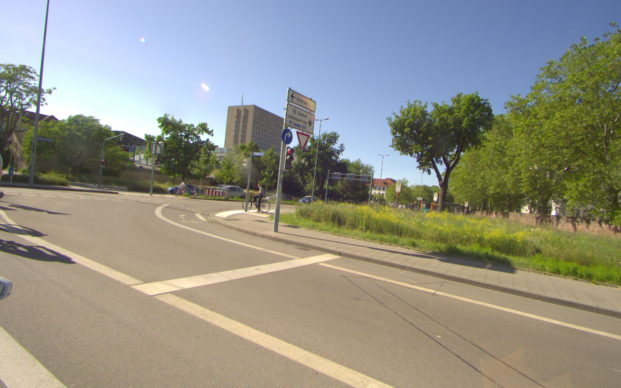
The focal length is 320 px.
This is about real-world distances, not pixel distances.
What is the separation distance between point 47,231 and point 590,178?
37.7 meters

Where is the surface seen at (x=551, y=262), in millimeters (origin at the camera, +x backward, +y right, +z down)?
(-9771, 7334, 1746)

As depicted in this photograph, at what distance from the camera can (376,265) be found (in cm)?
885

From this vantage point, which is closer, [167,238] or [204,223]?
[167,238]

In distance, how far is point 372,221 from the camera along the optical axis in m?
14.3

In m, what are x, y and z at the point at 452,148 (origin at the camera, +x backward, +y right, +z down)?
(-25.21, 11.15, -4.13)

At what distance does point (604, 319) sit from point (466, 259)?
14.4ft

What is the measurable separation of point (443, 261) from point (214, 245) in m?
6.90

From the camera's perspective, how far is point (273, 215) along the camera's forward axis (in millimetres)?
18858

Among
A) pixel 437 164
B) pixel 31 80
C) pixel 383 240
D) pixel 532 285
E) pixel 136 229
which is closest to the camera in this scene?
pixel 532 285

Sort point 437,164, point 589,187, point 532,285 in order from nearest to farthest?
point 532,285 → point 437,164 → point 589,187

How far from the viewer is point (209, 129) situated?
55999 mm

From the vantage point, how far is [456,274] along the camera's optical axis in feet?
27.4

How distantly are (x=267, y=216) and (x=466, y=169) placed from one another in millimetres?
38614

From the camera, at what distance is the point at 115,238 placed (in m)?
7.91

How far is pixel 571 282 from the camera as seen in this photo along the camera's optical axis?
8.73 m

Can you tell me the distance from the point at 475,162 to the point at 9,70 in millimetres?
76098

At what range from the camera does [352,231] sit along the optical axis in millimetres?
13663

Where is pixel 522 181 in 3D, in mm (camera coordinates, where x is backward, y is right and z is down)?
(-39849, 26248, -2569)

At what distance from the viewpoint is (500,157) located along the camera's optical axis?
129 ft

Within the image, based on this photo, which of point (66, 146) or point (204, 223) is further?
point (66, 146)

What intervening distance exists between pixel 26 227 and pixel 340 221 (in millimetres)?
11264
